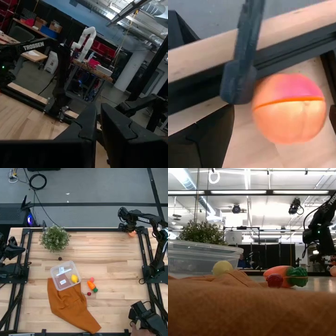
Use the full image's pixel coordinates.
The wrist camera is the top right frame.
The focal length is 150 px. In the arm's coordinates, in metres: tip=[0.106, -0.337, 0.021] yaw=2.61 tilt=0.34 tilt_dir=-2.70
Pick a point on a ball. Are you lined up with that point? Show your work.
Ball: pixel (288, 109)
Where the gripper would land: (280, 111)
Offset right in the picture ≈ 0.001 m
Offset up in the picture ≈ 0.004 m
Picture right, in the arm's axes = (cos(yaw), sin(yaw)) = (cos(2.61), sin(2.61)) = (-0.862, 0.507)
Picture up, in the arm's axes = (-sin(yaw), cos(yaw)) = (-0.507, -0.862)
Move = offset right * picture right + offset up * picture up = 0.001 * (-0.862, 0.507) + 0.004 * (-0.507, -0.862) = (-0.003, -0.003) m
Target = tip + move = (0.106, -0.337) + (-0.003, -0.003) = (0.103, -0.340) m
Length of the move = sqrt((-0.003)^2 + (-0.003)^2) = 0.004 m
Lined up (within 0.02 m)? 0.004 < 0.02, so yes
